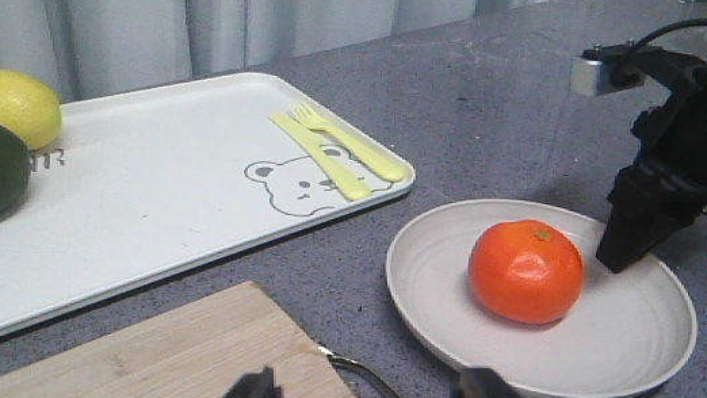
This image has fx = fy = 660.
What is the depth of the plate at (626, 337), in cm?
40.7
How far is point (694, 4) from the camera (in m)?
1.14
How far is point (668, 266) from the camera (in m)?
0.51
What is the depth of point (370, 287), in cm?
45.7
